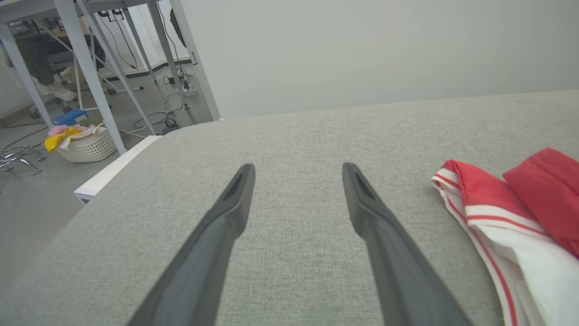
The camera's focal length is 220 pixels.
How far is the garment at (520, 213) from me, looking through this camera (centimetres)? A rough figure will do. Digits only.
17

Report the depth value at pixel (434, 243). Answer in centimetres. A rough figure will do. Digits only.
18

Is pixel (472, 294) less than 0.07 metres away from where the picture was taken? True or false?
false

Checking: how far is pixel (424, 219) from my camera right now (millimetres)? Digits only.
198

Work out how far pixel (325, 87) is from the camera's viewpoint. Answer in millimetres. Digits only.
642

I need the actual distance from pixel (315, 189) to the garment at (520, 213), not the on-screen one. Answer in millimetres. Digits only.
175

